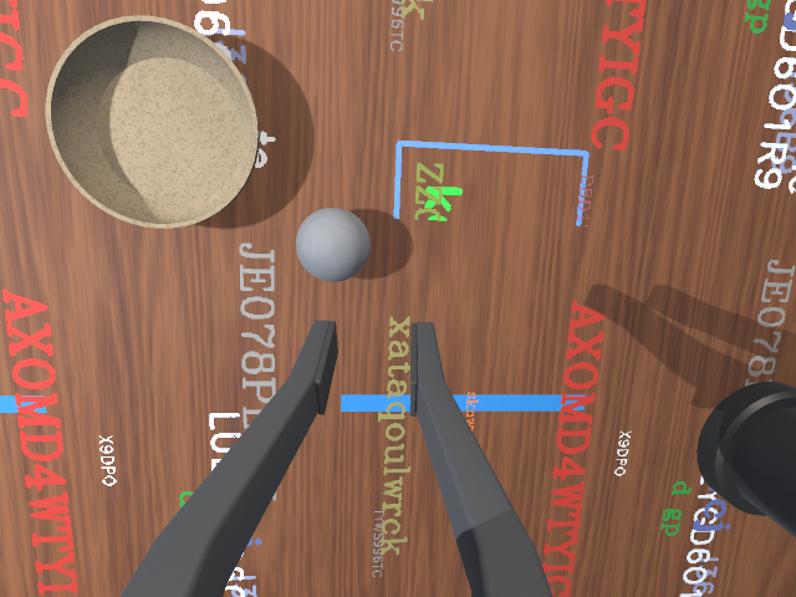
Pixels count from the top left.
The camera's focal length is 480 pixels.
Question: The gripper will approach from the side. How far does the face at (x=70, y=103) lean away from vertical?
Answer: About 21 degrees.

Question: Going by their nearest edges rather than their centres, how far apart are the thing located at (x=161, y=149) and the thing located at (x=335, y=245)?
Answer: About 3 centimeters.

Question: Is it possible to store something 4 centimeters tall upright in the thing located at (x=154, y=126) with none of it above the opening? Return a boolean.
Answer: False

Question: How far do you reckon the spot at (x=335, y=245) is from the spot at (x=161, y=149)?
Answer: About 11 centimeters.

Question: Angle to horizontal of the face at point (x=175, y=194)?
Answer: About 0 degrees.

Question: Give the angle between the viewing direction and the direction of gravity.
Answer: About 13 degrees.

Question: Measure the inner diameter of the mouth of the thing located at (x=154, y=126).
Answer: About 9 centimeters.

